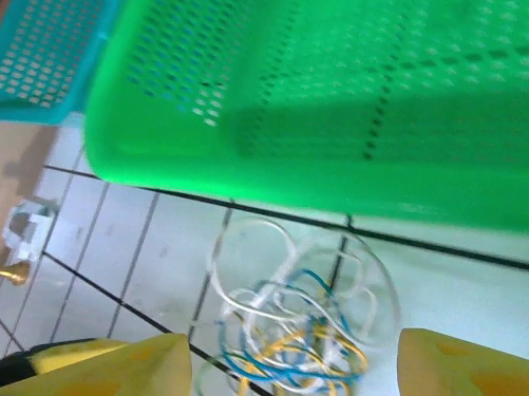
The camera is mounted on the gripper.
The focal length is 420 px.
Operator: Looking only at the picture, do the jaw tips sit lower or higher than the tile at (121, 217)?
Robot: Lower
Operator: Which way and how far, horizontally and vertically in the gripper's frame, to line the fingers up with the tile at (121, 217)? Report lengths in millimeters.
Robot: Left: 154 millimeters; down: 117 millimeters
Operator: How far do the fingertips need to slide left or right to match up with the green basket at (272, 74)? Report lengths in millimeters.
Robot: Left: 10 millimeters
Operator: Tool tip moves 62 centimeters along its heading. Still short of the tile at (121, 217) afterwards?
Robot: No
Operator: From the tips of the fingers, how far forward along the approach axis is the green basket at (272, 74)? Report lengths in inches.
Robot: Roughly 9.6 inches
